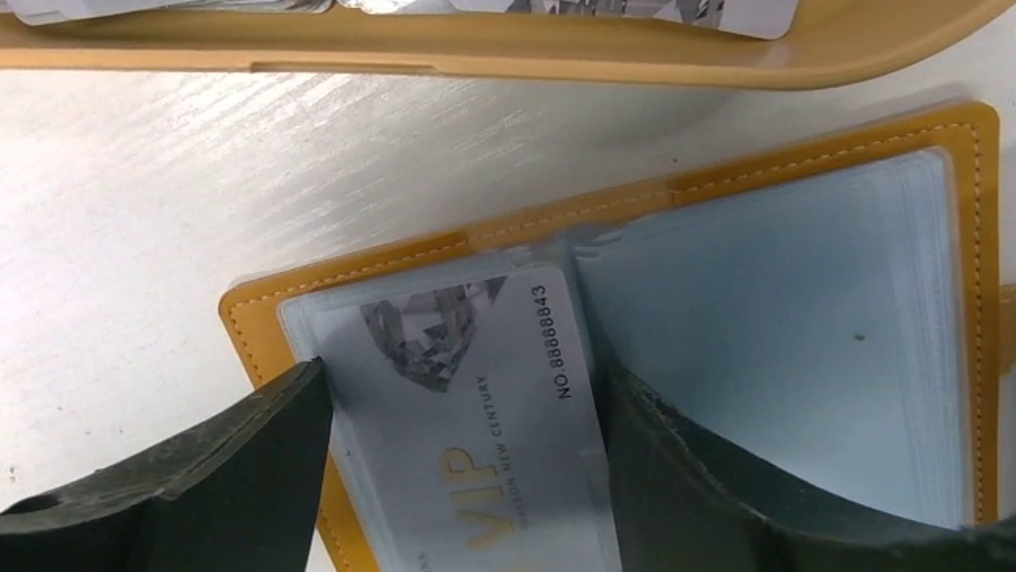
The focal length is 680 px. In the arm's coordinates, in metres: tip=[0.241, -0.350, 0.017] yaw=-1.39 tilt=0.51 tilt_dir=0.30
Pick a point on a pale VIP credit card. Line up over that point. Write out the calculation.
Pale VIP credit card: pixel (465, 447)
Spot straight below the gripper: (469, 377)
Error right in the image ≈ 0.000 m
Error up in the image ≈ -0.013 m
Image right, in the arm's axes = (cos(yaw), sin(yaw)) = (cos(-1.39), sin(-1.39)) = (0.180, -0.984)
Image up, in the arm's axes = (-sin(yaw), cos(yaw)) = (0.984, 0.180)
Move = error right * image right + error up * image up = 0.000 * (0.180, -0.984) + (-0.013) * (0.984, 0.180) = (-0.013, -0.002) m
New position = tip + move = (0.241, -0.350) + (-0.013, -0.002) = (0.228, -0.352) m
Distance to move = sqrt((-0.013)^2 + (-0.002)^2) = 0.013 m
Lined up before the move (within 0.02 m)? 0.013 < 0.02, so yes
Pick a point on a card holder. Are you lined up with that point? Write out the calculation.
Card holder: pixel (955, 129)
Spot straight below the gripper: (469, 377)
Error right in the image ≈ 0.092 m
Error up in the image ≈ 0.053 m
Image right, in the arm's axes = (cos(yaw), sin(yaw)) = (cos(-1.39), sin(-1.39)) = (0.180, -0.984)
Image up, in the arm's axes = (-sin(yaw), cos(yaw)) = (0.984, 0.180)
Move = error right * image right + error up * image up = 0.092 * (0.180, -0.984) + 0.053 * (0.984, 0.180) = (0.069, -0.081) m
New position = tip + move = (0.241, -0.350) + (0.069, -0.081) = (0.310, -0.431) m
Distance to move = sqrt(0.069^2 + (-0.081)^2) = 0.106 m
Lined up (within 0.02 m)? 0.106 >= 0.02, so no
